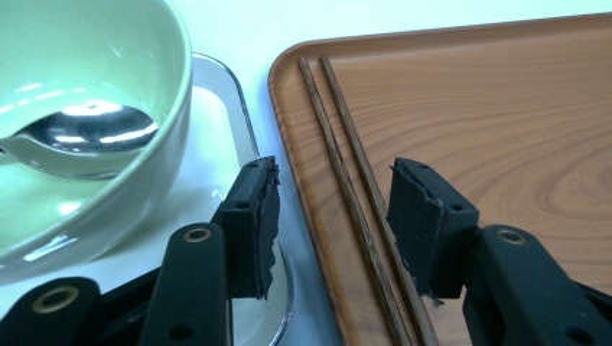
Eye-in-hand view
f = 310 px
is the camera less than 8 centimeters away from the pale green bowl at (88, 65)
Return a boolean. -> False
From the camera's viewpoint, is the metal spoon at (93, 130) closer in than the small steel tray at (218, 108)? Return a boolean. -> True
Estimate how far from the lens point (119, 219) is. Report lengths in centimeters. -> 9.2 centimeters
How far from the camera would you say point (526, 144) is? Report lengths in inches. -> 7.2 inches
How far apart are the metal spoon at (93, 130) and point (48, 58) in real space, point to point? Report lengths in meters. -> 0.043 meters
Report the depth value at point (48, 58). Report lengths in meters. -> 0.133 meters
